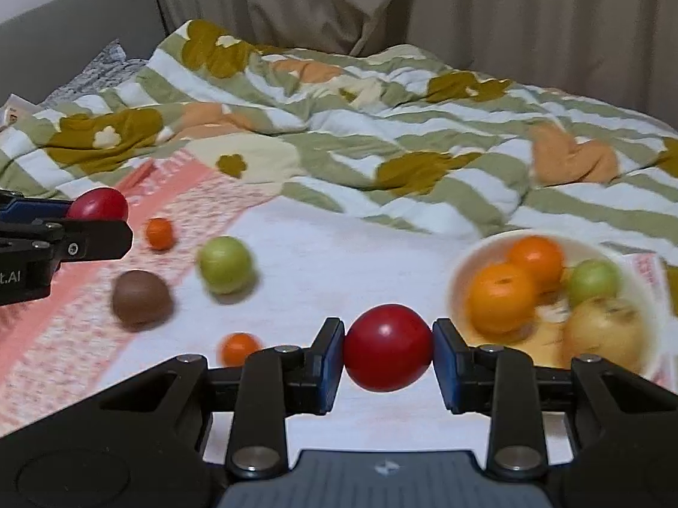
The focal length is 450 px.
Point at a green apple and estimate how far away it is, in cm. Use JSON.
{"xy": [223, 261], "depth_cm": 38.5}
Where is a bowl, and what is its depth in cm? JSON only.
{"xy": [544, 345], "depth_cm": 35.4}
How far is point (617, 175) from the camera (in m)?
0.89
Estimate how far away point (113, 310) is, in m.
0.36
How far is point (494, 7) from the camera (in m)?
1.30
